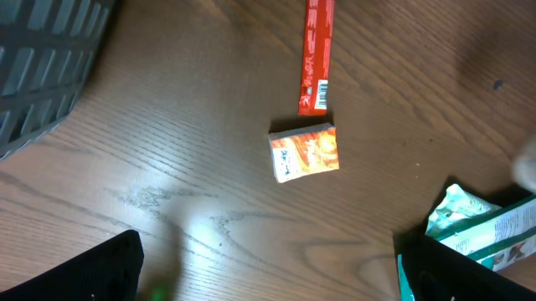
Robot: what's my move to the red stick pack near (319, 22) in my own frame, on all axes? right by 5.2 centimetres, then up by 6.9 centimetres, then forward by 24.2 centimetres
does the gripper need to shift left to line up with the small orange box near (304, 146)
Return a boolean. false
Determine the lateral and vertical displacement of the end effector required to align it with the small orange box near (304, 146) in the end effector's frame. right by 3.7 centimetres, then down by 5.3 centimetres
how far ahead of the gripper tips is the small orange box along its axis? roughly 19.5 centimetres
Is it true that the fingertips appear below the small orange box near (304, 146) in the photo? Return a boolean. true
